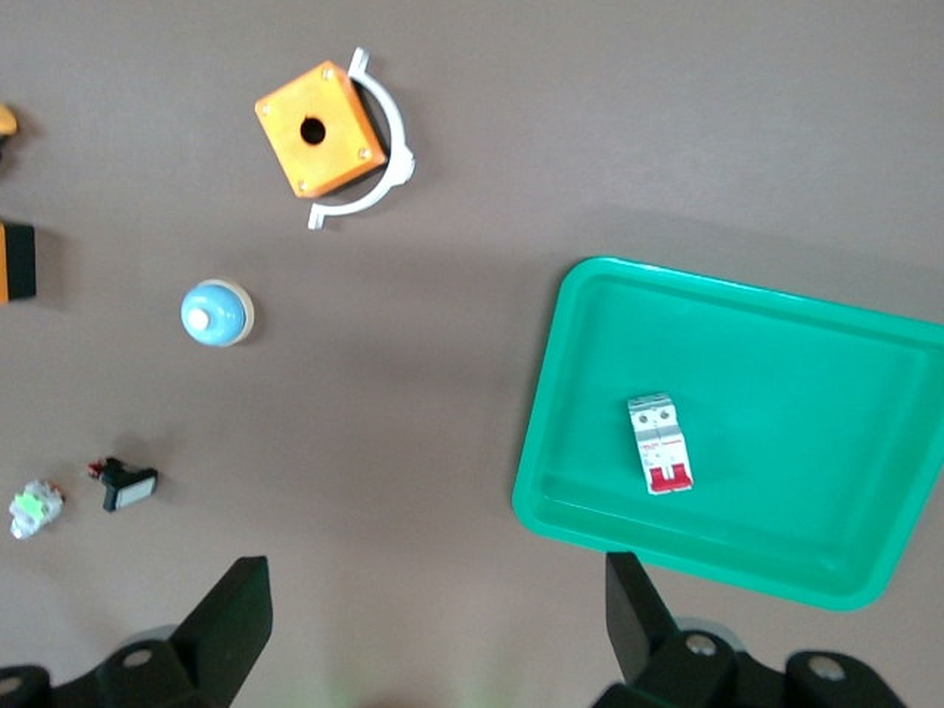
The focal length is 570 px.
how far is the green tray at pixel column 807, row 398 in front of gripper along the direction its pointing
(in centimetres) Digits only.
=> 32
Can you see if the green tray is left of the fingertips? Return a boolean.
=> false
